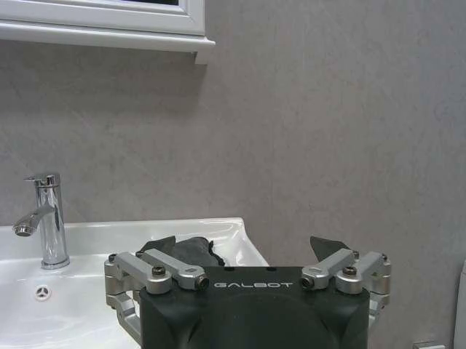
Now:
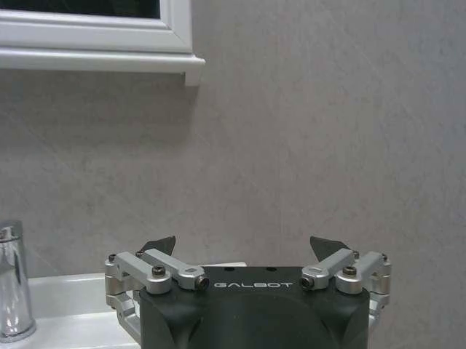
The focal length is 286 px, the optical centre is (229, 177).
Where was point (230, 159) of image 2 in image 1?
[232, 129]
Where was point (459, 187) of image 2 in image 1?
[426, 162]
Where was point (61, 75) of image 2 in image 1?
[89, 50]
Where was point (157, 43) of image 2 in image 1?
[176, 26]
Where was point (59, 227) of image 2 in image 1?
[85, 182]
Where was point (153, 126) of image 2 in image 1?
[167, 97]
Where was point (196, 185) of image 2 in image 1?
[202, 150]
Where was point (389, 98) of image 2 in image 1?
[371, 82]
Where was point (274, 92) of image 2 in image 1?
[272, 72]
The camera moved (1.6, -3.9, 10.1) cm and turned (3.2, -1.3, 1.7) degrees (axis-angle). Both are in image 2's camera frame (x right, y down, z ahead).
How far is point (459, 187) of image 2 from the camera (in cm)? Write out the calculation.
Same point in image 1: (426, 162)
Lens distortion: small
With the camera's turn undone = (426, 162) rotated by (-3.2, 1.3, -1.7) degrees = (435, 172)
Disparity in x = 435 - 459 = -24 px
Pixels from centre = 435 - 229 = 206 px
Depth = (focal length * move right - pixels from centre * move ahead) / disparity = (286 * 1.6 - 206 * 10.1) / (-24) = (457.6 - 2080.6) / (-24) = -1623 / (-24) = 67.6 cm
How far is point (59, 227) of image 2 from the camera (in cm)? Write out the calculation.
Same point in image 1: (85, 182)
Lens distortion: small
With the camera's turn undone = (85, 182) rotated by (-3.2, 1.3, -1.7) degrees = (93, 202)
Disparity in x = 93 - 59 = 34 px
Pixels from centre = 93 - 229 = -136 px
Depth = (focal length * move right - pixels from centre * move ahead) / disparity = (286 * 1.6 - (-136) * 10.1) / 34 = (457.6 - (-1373.6)) / 34 = 1831.2 / 34 = 53.9 cm
